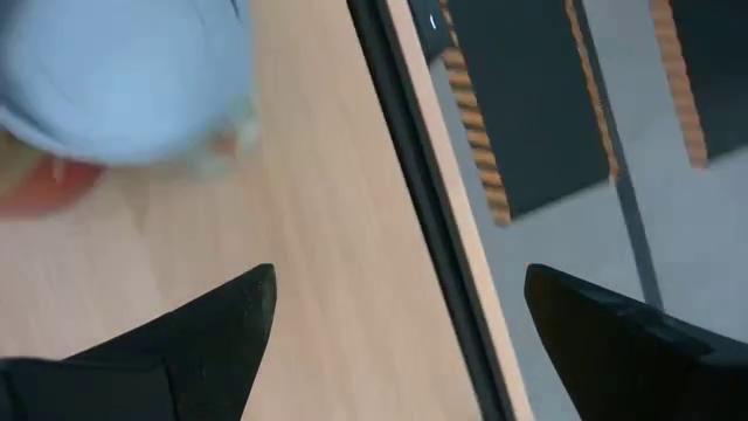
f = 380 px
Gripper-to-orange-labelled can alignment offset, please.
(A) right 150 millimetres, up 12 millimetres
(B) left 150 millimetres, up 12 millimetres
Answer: (B) left 150 millimetres, up 12 millimetres
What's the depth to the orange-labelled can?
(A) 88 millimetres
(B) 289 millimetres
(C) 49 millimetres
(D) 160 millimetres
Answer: (D) 160 millimetres
